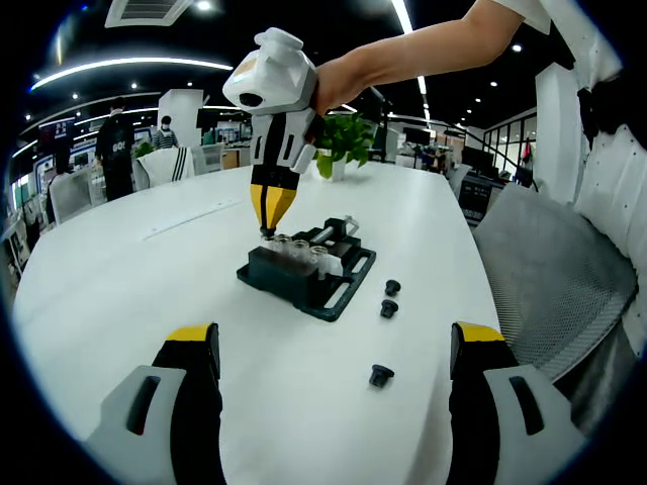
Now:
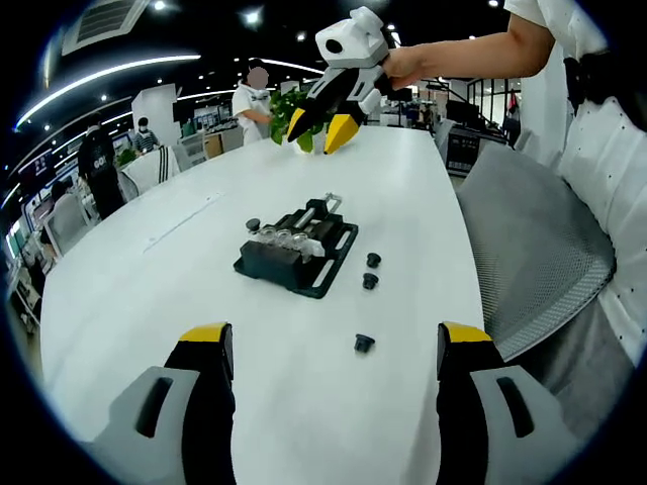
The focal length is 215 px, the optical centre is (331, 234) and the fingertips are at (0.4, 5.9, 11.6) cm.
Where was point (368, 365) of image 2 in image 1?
[384, 400]
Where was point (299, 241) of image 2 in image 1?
[317, 255]
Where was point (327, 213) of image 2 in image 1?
[345, 235]
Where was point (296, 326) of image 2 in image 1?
[304, 348]
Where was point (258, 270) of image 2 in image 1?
[265, 279]
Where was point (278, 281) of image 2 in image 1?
[286, 296]
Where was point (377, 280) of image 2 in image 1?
[397, 309]
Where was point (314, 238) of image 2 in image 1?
[333, 255]
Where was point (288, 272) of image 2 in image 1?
[300, 286]
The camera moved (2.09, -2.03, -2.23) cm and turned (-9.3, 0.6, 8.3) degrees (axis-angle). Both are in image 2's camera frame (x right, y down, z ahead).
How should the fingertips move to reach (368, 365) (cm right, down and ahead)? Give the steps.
Match in image 1: (384, 400)
Lens distortion: too large to triangulate
Depth by eye ~ 16.0 cm
Right of the camera ~ 3.2 cm
Down from the camera ~ 11.5 cm
From the fingertips = (right, down, depth) - fingertips = (3.2, 11.5, 16.0) - (0.4, 5.9, 11.6) = (2.8, 5.6, 4.4) cm
Between the fingers? no
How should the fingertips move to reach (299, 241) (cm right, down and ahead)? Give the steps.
Match in image 1: (317, 255)
Lens distortion: small
Corrected for the turn = (317, 255) rotated by (9.3, -0.6, -8.3) degrees = (315, 222)
Disparity in y = 222 - 241 = -19 px
Pixels from centre = 222 - 234 = -12 px
Depth = (focal length * move down - pixels from centre * move ahead) / disparity = (215 * (-2.03) - (-12) * (-2.23)) / (-19) = (-436.45 - 26.76) / (-19) = -463.21 / (-19) = 24.4 cm
Right of the camera = (x - centre x) * depth / focal length = (299 - 331) * 24.4 / 215 = -3.6 cm
Down from the camera = (y - centre y) * depth / focal length = (241 - 234) * 24.4 / 215 = 0.8 cm
From the fingertips = (right, down, depth) - fingertips = (-3.6, 0.8, 24.4) - (0.4, 5.9, 11.6) = (-4.0, -5.1, 12.8) cm
Between the fingers? no
